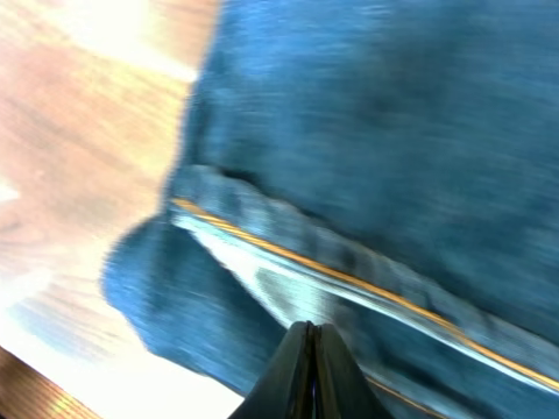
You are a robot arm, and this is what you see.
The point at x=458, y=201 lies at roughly 193 mm from the camera.
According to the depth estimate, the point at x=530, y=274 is 184 mm from the camera.
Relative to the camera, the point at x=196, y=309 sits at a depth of 237 mm.
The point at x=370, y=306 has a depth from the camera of 203 mm.
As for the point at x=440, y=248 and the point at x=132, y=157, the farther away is the point at x=132, y=157.
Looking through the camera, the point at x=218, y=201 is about 230 mm away.
